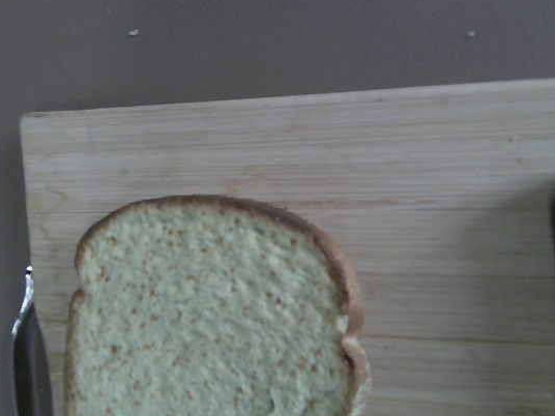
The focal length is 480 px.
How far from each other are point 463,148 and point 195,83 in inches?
4.23

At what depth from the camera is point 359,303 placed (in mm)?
158

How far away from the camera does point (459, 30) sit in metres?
0.175

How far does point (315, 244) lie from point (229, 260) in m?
0.030

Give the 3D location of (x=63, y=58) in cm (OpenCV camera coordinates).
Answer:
(-9.4, -6.6, 20.7)

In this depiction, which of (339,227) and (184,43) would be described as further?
(184,43)

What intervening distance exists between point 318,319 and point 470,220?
0.204 ft

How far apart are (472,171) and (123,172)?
0.129 meters

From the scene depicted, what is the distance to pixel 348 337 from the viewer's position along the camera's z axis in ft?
0.512

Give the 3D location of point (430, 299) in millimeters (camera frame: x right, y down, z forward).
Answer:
(54, 32, 171)

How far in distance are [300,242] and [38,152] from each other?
4.60 inches

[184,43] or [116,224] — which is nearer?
[116,224]

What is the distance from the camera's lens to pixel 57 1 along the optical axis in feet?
0.675

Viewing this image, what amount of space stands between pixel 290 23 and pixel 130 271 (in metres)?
0.113

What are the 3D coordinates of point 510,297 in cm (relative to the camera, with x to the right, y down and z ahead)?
(7.9, 3.0, 16.6)

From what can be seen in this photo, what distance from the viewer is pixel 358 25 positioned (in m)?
0.182

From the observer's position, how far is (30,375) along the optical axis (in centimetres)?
22.1

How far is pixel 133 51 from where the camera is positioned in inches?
7.90

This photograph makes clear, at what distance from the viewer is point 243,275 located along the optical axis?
161mm

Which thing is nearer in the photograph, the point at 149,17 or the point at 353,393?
the point at 353,393

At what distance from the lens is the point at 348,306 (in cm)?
15.4
